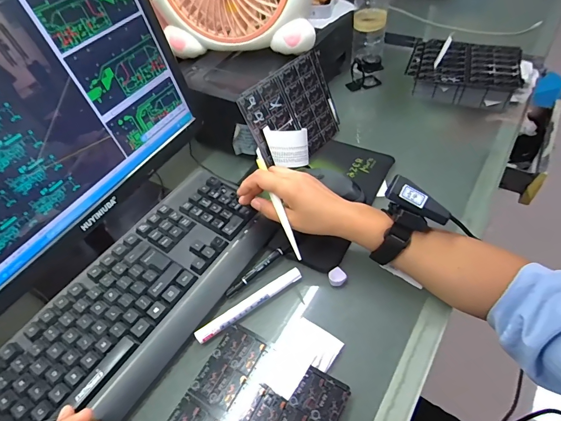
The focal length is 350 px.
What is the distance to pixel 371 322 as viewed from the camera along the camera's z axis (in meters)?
0.403

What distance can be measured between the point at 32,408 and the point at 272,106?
0.465m

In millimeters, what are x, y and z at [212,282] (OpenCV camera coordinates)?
(-85, 91, 437)

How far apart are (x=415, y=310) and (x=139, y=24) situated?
490mm

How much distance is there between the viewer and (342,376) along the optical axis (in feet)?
1.188

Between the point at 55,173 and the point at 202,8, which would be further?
the point at 202,8

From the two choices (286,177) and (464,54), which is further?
(464,54)

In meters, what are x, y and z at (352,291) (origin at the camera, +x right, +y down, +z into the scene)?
(0.089, 0.099, 0.429)

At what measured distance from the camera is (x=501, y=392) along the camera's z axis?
1.781ft

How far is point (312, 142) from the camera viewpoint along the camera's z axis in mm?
600

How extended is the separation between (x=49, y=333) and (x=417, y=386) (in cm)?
39.9

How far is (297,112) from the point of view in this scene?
1.875 feet

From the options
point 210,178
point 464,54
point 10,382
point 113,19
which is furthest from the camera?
point 464,54

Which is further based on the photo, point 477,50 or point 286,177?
point 477,50

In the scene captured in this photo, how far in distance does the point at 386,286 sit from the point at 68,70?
44.4cm

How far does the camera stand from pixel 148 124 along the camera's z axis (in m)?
0.487

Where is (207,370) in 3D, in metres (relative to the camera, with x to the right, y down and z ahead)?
(-0.078, 0.169, 0.370)

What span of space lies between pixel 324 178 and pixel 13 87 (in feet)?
1.241

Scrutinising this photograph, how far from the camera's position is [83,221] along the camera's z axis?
43.8 cm

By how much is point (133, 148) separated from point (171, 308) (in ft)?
0.730

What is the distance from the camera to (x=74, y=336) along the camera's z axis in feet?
1.252

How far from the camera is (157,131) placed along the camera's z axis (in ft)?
1.645

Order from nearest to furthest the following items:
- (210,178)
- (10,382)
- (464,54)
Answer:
(10,382), (210,178), (464,54)
